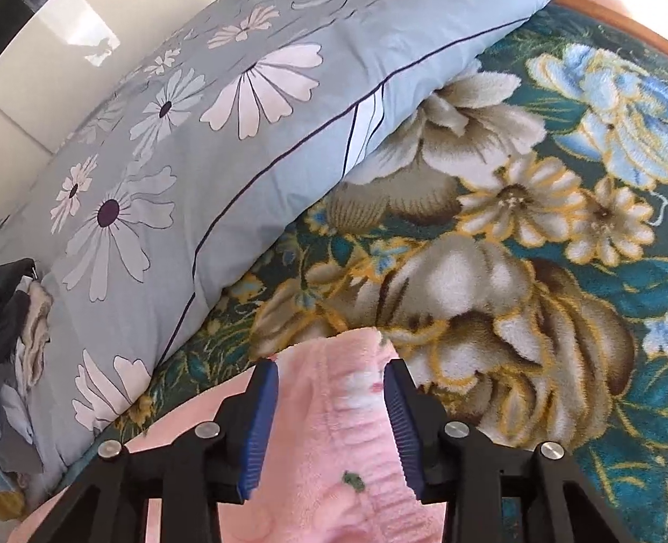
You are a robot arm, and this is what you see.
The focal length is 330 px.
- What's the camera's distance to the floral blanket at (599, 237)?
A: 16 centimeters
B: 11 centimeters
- A: 16 centimeters
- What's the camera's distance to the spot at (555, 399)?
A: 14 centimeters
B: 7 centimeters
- A: 14 centimeters
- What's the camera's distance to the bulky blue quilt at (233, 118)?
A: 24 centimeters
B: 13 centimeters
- A: 24 centimeters
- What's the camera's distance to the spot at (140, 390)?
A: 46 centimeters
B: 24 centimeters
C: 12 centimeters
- B: 24 centimeters
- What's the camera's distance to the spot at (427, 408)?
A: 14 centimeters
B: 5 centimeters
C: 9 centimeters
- C: 9 centimeters
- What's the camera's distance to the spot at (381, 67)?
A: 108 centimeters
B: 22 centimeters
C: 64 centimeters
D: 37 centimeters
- B: 22 centimeters
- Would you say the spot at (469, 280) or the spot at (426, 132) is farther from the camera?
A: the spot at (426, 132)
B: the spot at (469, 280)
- A: the spot at (426, 132)
